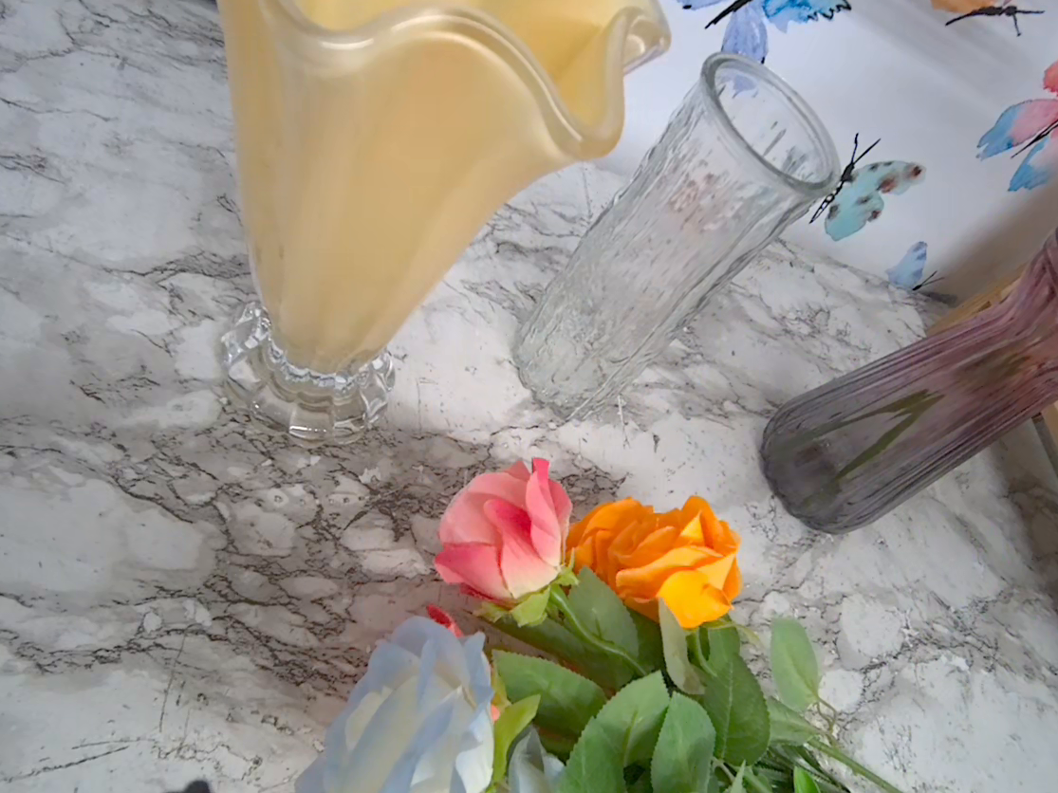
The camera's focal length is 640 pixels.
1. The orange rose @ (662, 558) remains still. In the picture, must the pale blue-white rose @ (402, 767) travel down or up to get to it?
up
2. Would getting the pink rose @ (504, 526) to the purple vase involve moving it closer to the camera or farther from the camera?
farther
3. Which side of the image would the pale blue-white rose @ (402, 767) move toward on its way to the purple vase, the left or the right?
right
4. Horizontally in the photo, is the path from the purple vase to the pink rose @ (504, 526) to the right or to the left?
left
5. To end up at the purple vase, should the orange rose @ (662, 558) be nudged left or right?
right
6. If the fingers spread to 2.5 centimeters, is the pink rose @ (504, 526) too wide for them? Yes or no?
Yes.
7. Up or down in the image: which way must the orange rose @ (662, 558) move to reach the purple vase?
up
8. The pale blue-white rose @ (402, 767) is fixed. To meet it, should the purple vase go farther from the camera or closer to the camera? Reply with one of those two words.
closer
